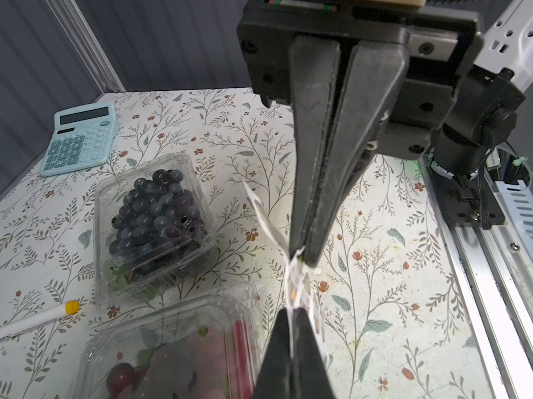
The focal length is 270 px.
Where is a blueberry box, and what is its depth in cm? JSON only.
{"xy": [153, 221], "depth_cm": 33.0}
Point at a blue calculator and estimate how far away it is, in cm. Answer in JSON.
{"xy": [85, 125], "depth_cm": 54.0}
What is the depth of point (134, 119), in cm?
58.9
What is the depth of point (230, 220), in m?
0.388
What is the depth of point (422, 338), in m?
0.273
